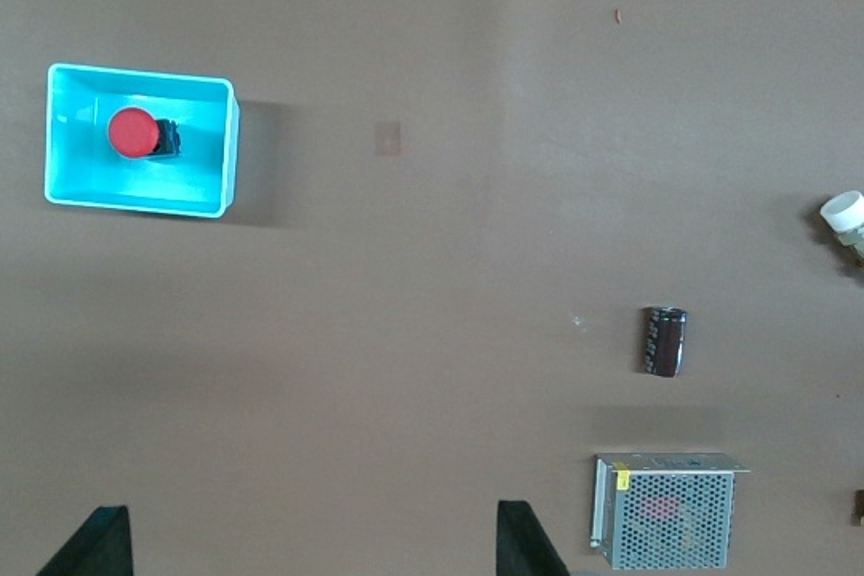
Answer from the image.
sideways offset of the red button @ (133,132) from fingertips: left: 16.2 centimetres
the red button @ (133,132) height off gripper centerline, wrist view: up: 15.1 centimetres
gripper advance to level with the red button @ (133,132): 32.4 centimetres
